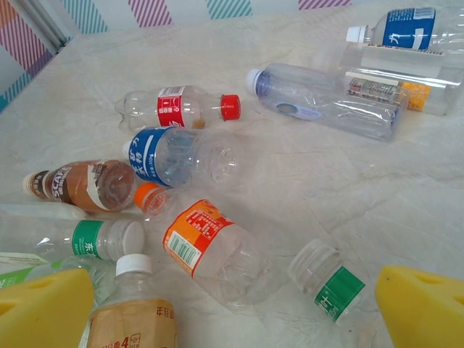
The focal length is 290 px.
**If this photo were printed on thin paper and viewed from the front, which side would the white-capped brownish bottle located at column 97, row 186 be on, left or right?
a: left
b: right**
a

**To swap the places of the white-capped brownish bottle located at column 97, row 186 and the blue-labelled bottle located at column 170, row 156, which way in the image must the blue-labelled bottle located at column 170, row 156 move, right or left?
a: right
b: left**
b

